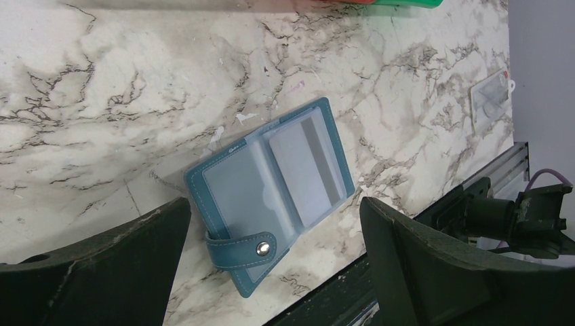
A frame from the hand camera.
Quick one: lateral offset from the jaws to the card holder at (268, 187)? 0.9 cm left
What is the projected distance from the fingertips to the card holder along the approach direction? about 5.6 cm
